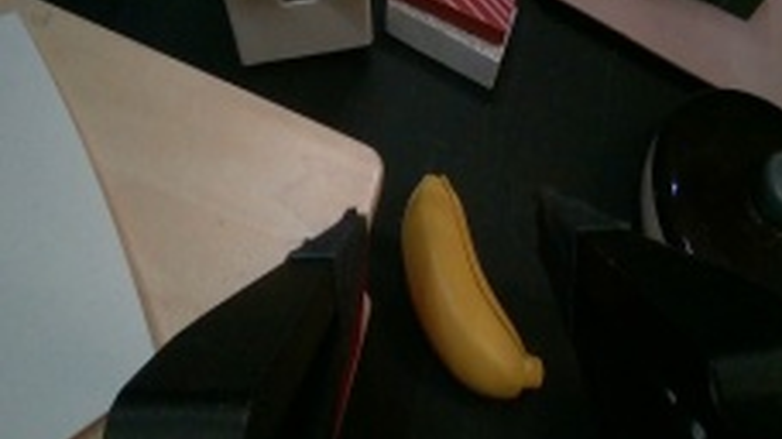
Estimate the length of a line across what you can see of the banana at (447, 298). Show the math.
True size ~ 3.4 cm
Edges: (415, 315), (485, 279)
Size in pixels = sqrt((485 - 415)**2 + (315 - 279)**2) = 79 px
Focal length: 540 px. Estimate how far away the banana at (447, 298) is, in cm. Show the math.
Distance from the camera = focal length * true size / size in pixels = 540 * 3.4 / 79 = 23.2 cm
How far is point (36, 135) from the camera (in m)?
0.15
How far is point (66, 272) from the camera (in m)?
0.13
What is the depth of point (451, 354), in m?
0.24
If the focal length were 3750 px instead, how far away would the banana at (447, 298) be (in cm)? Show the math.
Distance from the camera = focal length * true size / size in pixels = 3750 * 3.4 / 79 = 161.4 cm
